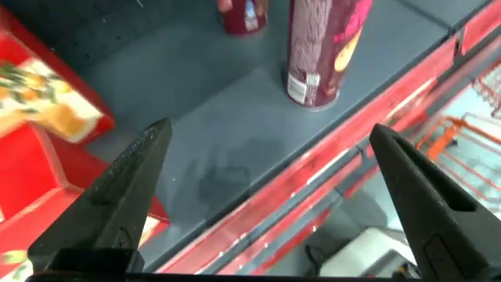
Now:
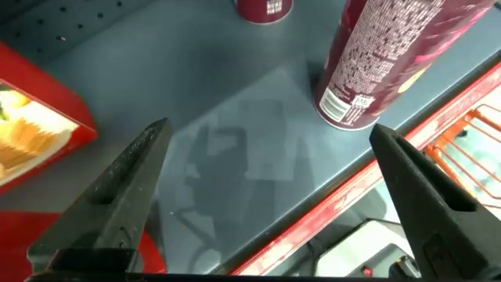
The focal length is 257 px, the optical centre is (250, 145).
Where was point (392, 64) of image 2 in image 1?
[320, 44]
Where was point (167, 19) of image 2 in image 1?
[170, 38]
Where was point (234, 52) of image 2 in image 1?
[222, 59]
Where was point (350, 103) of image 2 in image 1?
[305, 82]
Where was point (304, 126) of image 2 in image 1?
[278, 109]
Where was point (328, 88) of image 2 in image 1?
[289, 74]
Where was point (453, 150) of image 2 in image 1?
[446, 159]
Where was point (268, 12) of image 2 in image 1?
[247, 27]
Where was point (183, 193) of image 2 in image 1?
[183, 163]
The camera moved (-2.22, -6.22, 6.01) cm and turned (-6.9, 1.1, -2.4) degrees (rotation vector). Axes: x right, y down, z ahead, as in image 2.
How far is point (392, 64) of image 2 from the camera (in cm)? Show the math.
Same point in image 1: (320, 44)
Lens distortion: small
Corrected for the turn = (320, 44) rotated by (6.9, -1.1, 2.4) degrees = (324, 10)
Parallax in x = 324 − 392 = -68 px
Pixels from centre = 324 − 250 = 74 px
Depth = (focal length × move right − pixels from centre × move ahead) / parallax = (257 × (-2.22) − 74 × 6.01) / (-68) = (-570.54 − 444.74) / (-68) = -1015.28 / (-68) = 14.9 cm
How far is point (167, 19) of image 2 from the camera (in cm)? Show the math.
Same point in image 1: (170, 38)
Lens distortion: small
Corrected for the turn = (170, 38) rotated by (6.9, -1.1, 2.4) degrees = (165, -5)
Parallax in y = -5 − 19 = -24 px
Pixels from centre = -5 − 145 = -150 px
Depth = (focal length × move down − pixels from centre × move ahead) / parallax = (257 × (-6.22) − (-150) × 6.01) / (-24) = (-1598.54 − (-901.5)) / (-24) = -697.04 / (-24) = 29.0 cm
